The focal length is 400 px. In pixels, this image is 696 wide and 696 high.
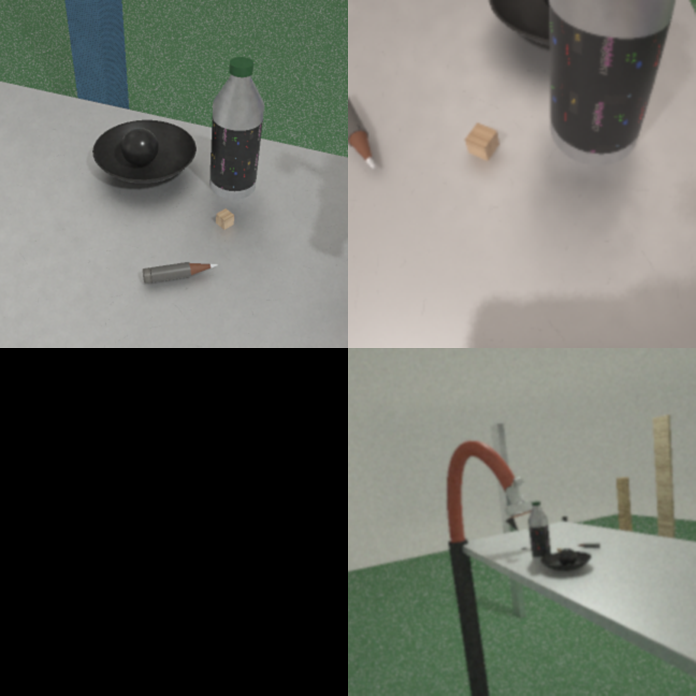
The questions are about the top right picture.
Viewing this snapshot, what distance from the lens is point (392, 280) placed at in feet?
0.825

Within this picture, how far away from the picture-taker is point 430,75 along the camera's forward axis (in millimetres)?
346

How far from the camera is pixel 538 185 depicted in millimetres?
283

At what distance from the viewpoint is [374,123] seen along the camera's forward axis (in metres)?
0.323

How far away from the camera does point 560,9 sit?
19.3 cm
